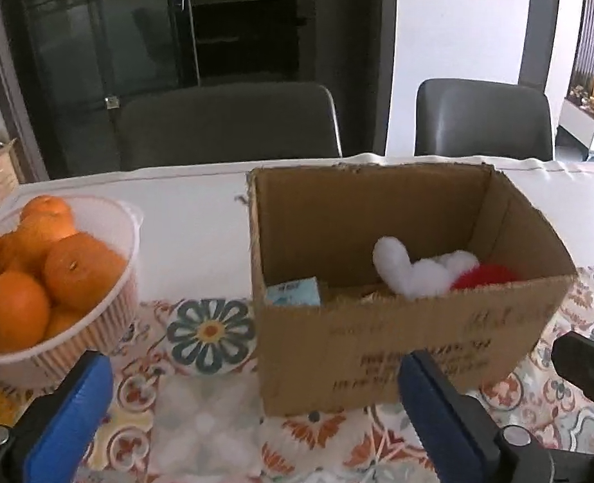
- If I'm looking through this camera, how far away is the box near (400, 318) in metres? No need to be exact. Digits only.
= 0.23
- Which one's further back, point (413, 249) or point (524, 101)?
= point (524, 101)
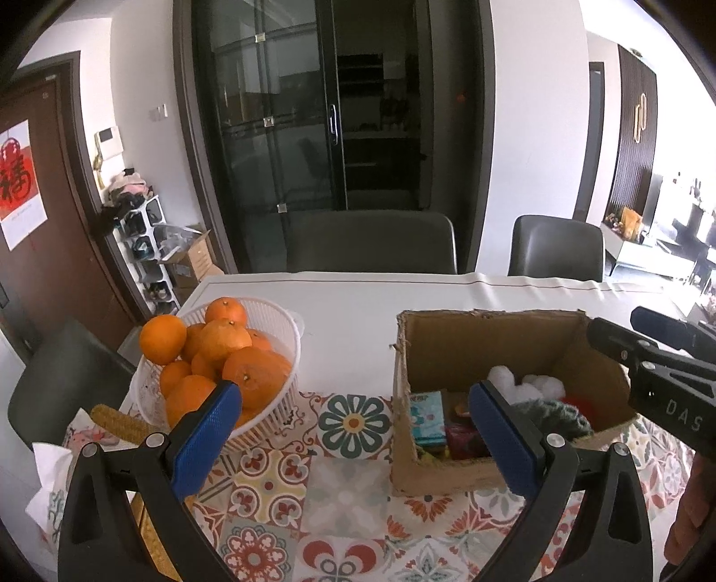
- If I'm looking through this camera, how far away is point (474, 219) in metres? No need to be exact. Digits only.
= 1.31
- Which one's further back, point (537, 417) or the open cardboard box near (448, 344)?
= open cardboard box near (448, 344)
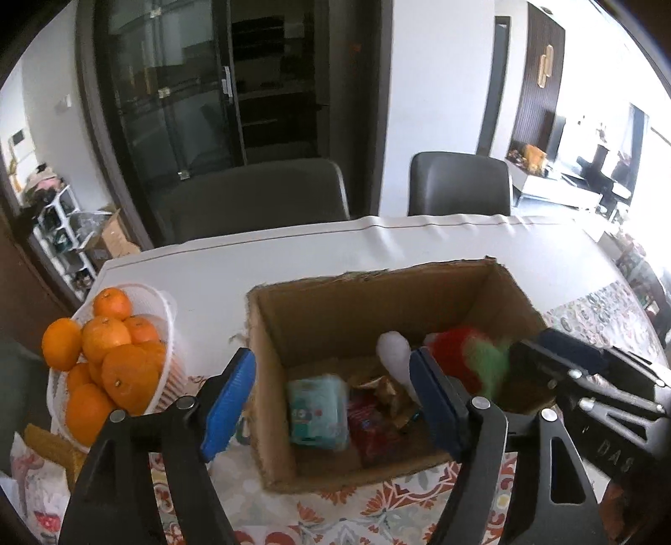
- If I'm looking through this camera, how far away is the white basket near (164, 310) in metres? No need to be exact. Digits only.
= 0.28
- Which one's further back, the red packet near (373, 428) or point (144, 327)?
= point (144, 327)
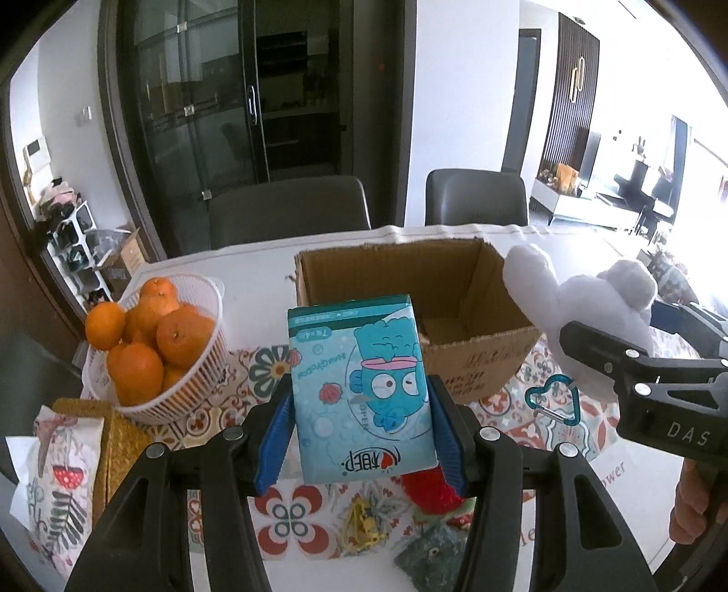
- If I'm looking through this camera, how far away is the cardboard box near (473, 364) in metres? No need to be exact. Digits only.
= 0.24
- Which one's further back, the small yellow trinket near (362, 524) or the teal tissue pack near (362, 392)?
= small yellow trinket
